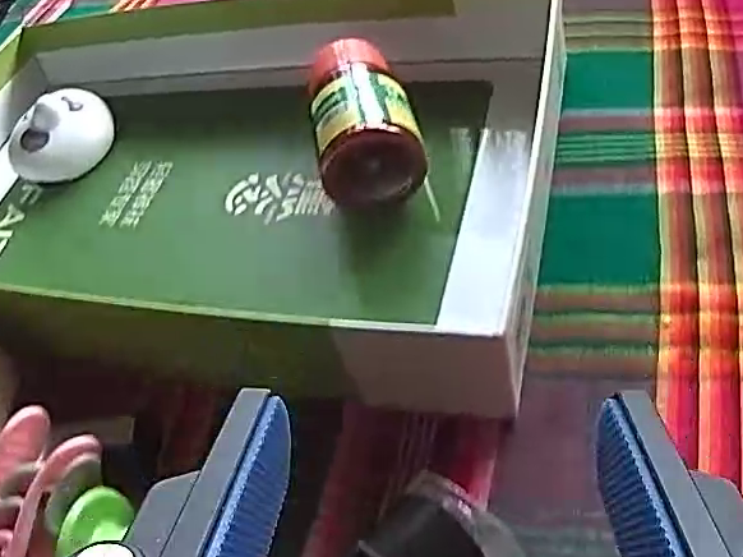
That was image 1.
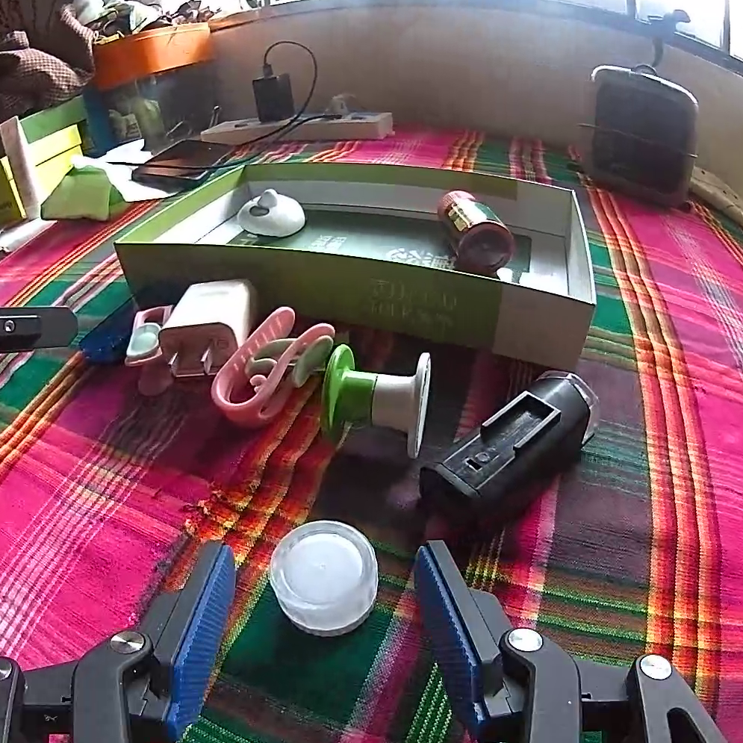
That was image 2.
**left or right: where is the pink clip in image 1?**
left

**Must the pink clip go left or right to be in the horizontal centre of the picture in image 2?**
right

